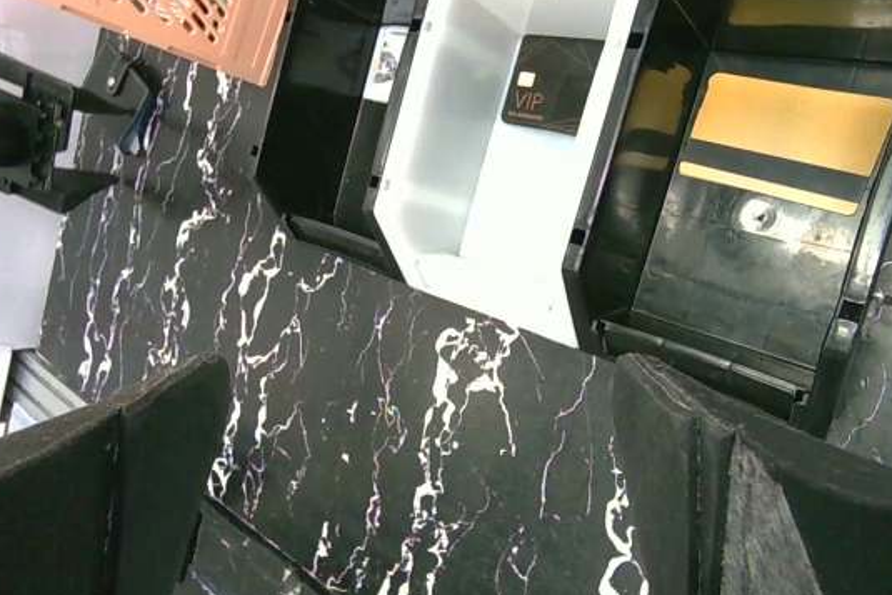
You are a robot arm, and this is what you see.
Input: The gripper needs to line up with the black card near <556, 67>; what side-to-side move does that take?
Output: right 73 mm
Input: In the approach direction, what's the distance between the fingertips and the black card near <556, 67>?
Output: 265 mm
